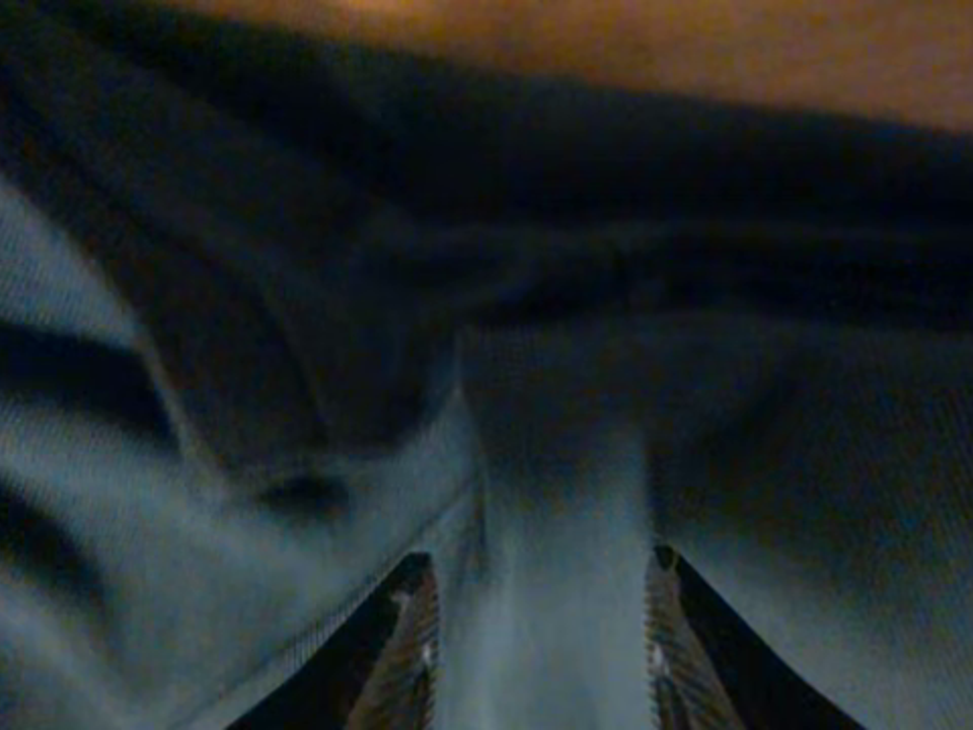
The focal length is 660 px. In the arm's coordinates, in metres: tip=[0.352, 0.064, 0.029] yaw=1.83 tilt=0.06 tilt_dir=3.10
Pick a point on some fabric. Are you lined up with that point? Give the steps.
Fabric: pixel (524, 343)
Spot straight below the gripper: (534, 511)
Error right in the picture ~ -0.002 m
Error up in the picture ~ 0.029 m
Picture right, in the arm's axes = (cos(yaw), sin(yaw)) = (cos(1.83), sin(1.83)) = (-0.256, 0.967)
Picture up, in the arm's axes = (-sin(yaw), cos(yaw)) = (-0.967, -0.256)
Move = error right * picture right + error up * picture up = -0.002 * (-0.256, 0.967) + 0.029 * (-0.967, -0.256) = (-0.028, -0.009) m
New position = tip + move = (0.352, 0.064) + (-0.028, -0.009) = (0.324, 0.055) m
Distance to move = sqrt((-0.028)**2 + (-0.009)**2) = 0.029 m
Lined up (within 0.02 m)? 0.029 >= 0.02, so no
